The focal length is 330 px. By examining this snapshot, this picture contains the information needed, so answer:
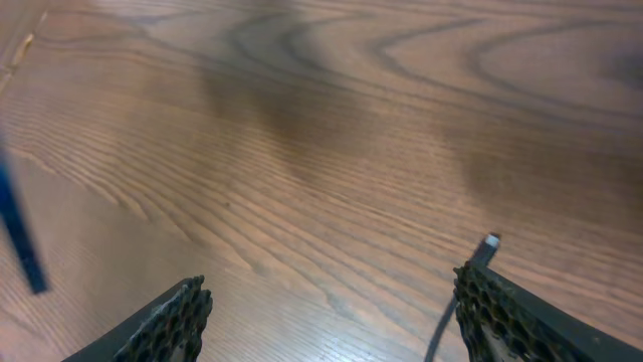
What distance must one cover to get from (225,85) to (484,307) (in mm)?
380

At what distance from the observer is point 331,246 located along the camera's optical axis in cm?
28.7

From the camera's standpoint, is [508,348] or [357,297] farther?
[357,297]

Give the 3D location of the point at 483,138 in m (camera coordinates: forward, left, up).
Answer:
(0.262, -0.134, 0.033)

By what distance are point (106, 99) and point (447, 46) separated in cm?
47.4

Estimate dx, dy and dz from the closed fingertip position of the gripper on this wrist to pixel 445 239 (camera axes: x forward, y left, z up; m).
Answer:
(0.157, -0.099, -0.012)

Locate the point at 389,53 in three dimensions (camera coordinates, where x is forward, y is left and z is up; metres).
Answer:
(0.318, -0.069, 0.123)

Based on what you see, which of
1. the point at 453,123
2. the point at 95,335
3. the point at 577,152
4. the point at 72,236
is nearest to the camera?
the point at 577,152

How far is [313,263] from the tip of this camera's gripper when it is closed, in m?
0.20

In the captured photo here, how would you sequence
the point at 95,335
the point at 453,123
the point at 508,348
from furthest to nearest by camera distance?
the point at 95,335 → the point at 453,123 → the point at 508,348

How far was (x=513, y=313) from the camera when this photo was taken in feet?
0.22

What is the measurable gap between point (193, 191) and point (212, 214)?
4.2 cm

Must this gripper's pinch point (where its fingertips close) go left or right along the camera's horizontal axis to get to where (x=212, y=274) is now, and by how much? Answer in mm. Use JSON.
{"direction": "left", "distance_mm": 106}

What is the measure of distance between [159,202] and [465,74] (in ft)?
1.15

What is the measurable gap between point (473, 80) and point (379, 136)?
92 mm

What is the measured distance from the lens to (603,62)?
244 mm

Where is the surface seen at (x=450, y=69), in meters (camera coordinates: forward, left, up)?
(0.289, -0.118, 0.097)

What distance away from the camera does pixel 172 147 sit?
15.75 inches

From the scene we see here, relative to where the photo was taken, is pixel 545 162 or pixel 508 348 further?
pixel 545 162

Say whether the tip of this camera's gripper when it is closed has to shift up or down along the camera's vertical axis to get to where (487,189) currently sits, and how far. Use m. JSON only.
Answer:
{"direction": "up", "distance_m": 0.027}

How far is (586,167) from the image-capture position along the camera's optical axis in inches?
9.05

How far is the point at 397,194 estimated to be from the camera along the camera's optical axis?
27.6 centimetres

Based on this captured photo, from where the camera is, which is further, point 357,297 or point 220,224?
point 220,224

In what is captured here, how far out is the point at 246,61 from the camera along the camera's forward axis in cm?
39.1

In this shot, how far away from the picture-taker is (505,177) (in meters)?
0.25

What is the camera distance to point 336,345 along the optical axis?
0.26 meters

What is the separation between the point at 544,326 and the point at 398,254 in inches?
8.08
